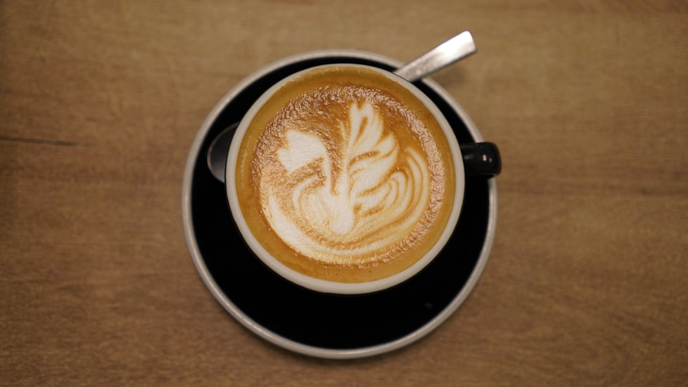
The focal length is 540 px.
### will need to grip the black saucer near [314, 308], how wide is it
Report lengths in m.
The black saucer near [314, 308] measures 0.140 m across.

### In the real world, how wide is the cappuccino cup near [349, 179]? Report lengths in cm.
The cappuccino cup near [349, 179] has a width of 9.9 cm.

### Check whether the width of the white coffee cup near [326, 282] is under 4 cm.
no

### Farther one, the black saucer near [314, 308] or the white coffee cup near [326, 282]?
Of the black saucer near [314, 308] and the white coffee cup near [326, 282], the more remote from the camera is the black saucer.

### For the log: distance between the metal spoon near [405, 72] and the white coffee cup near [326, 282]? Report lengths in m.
The distance from the metal spoon near [405, 72] to the white coffee cup near [326, 282] is 0.114 m.

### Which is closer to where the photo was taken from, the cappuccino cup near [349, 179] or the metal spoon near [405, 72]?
Comparing the cappuccino cup near [349, 179] with the metal spoon near [405, 72], the nearer to the camera is the cappuccino cup.

